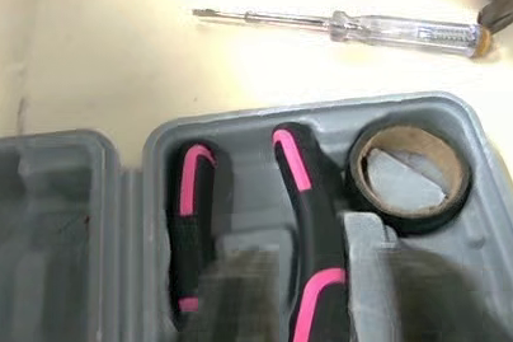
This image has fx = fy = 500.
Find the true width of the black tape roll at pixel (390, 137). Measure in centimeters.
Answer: Just about 4.2 cm.
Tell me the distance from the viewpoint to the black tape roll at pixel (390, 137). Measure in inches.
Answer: I'd estimate 7.0 in.
